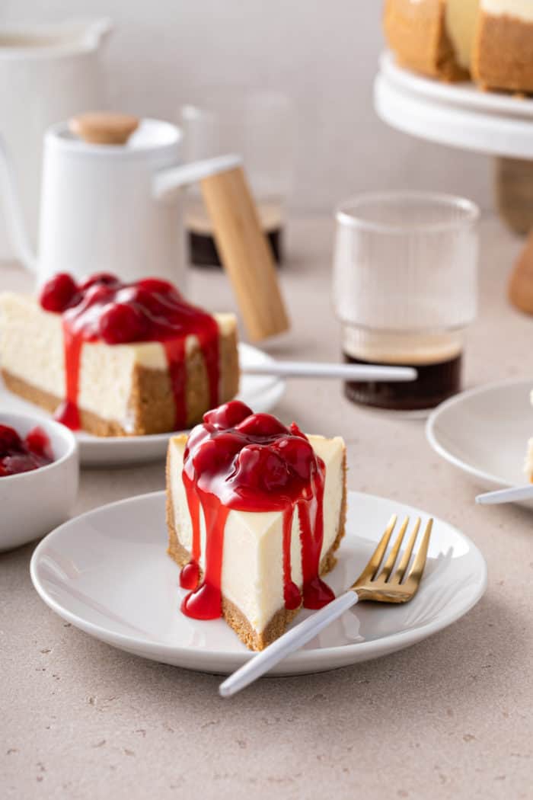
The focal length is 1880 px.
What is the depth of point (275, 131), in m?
1.209
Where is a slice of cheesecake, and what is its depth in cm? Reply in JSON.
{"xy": [255, 518], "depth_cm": 67.5}
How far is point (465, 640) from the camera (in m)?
0.710
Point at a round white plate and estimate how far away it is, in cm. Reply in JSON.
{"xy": [148, 594], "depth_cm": 71.5}
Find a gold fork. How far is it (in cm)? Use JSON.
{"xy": [355, 593], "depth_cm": 68.2}
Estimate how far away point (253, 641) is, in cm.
67.8
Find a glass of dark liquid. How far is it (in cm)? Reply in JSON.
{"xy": [405, 292], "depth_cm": 94.2}
